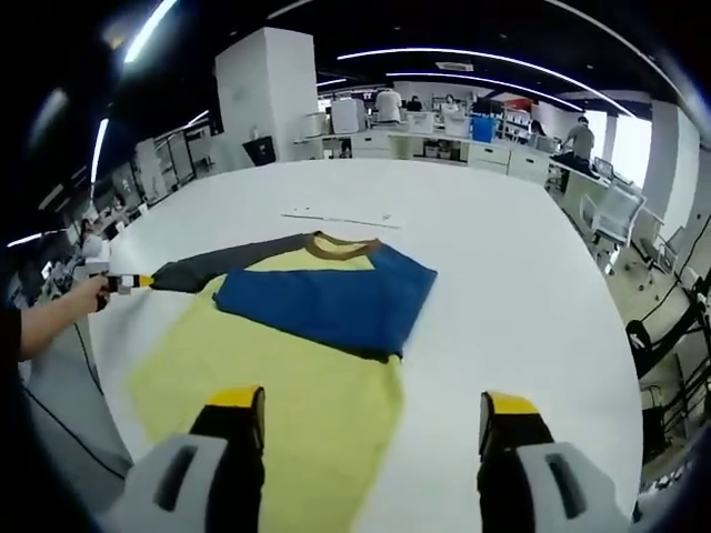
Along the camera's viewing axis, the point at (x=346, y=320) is 26.6 centimetres out.
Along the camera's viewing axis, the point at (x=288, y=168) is 98.5 centimetres out.
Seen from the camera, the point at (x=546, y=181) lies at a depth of 159.2 centimetres.
